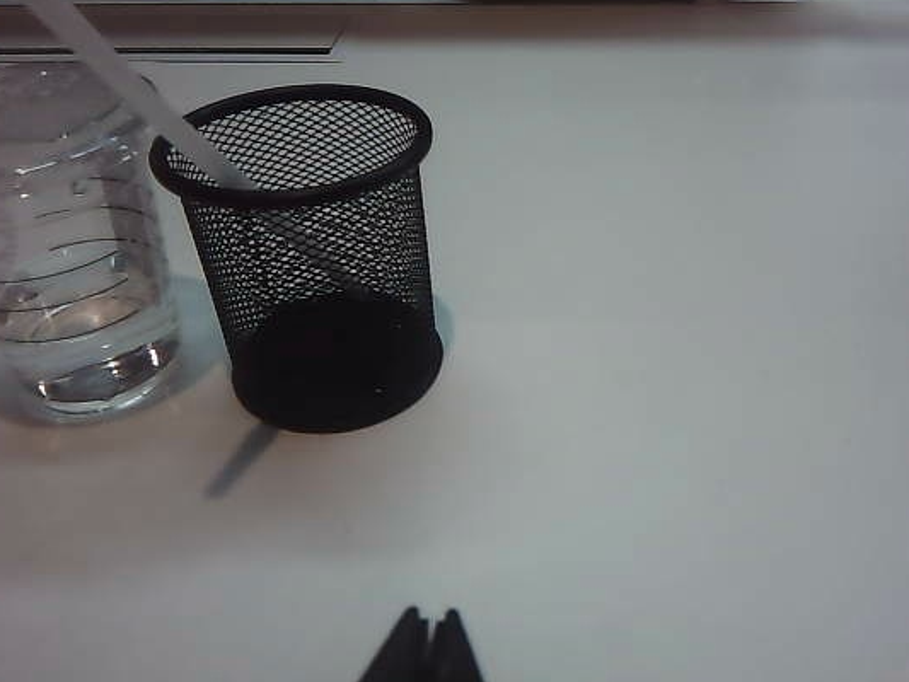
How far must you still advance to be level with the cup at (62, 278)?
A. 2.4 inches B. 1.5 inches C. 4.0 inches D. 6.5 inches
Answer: D
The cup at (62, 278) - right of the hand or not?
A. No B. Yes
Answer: A
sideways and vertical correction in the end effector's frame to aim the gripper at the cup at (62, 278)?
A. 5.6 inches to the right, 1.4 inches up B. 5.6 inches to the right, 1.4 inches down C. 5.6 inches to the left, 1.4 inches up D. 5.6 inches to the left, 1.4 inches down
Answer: D
